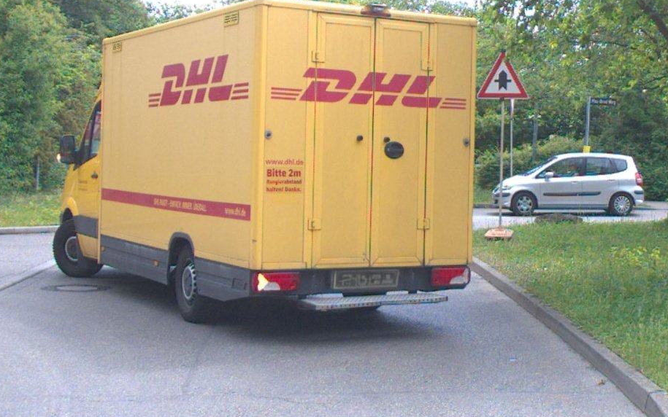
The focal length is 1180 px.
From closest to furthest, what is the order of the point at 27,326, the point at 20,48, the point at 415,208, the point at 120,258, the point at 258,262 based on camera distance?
the point at 258,262 → the point at 415,208 → the point at 27,326 → the point at 120,258 → the point at 20,48

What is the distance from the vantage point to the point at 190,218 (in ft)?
35.4

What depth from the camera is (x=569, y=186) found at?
94.7 feet

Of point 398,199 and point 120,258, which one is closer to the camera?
point 398,199

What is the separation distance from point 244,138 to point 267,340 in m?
1.60

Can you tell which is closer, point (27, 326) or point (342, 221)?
point (342, 221)

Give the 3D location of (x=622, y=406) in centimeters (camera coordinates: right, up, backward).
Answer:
(179, -118, -726)

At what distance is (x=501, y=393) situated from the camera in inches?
301

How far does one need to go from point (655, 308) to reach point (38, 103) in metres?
17.3

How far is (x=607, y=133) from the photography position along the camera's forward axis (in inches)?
1448

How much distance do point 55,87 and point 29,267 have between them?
10157mm

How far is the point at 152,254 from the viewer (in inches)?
462

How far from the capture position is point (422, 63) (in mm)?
9847

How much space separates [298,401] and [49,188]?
73.8 feet

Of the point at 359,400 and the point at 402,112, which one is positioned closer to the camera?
the point at 359,400

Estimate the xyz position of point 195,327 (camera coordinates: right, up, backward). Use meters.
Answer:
(-1.21, -1.00, -10.63)

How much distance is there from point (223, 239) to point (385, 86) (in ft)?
6.05

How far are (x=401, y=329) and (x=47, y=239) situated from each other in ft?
36.7

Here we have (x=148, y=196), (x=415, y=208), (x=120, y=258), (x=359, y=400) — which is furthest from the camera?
(x=120, y=258)

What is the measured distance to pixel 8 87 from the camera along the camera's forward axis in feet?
76.4

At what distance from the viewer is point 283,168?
935 cm

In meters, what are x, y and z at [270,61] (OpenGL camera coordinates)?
(-0.49, 1.09, -9.22)

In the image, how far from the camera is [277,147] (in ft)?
30.5
